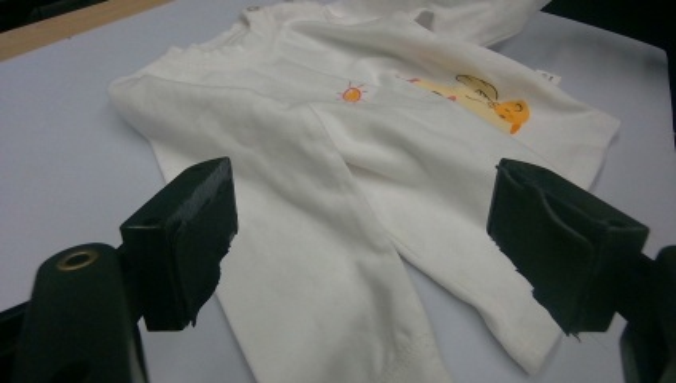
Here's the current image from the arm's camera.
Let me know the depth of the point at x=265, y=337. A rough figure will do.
15 cm
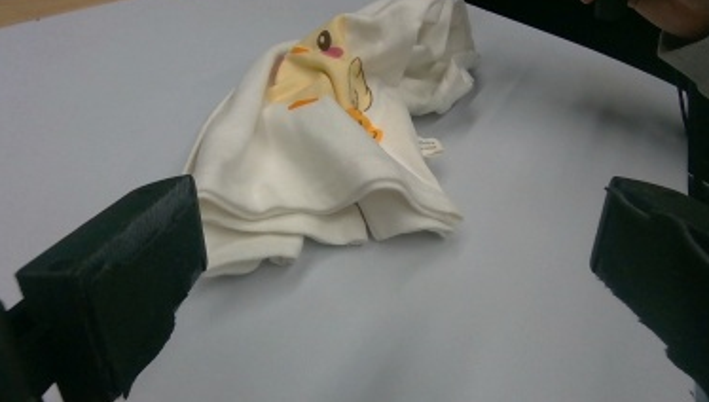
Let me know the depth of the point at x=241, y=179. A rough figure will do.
21 cm
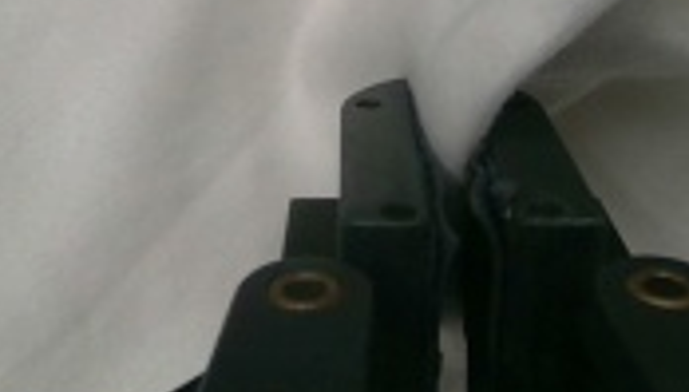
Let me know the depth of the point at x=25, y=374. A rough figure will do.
12 cm
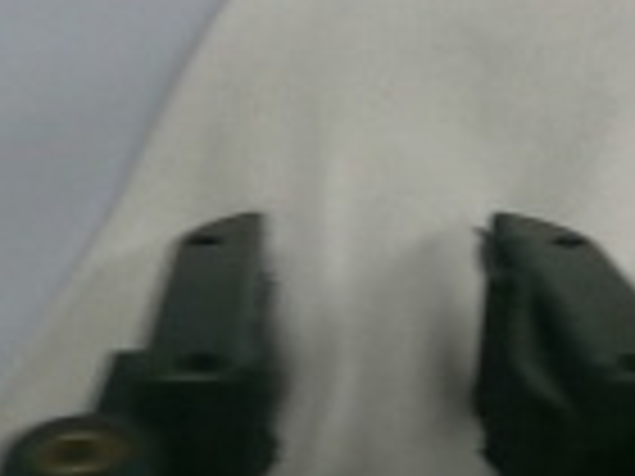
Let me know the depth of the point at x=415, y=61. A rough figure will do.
11 cm
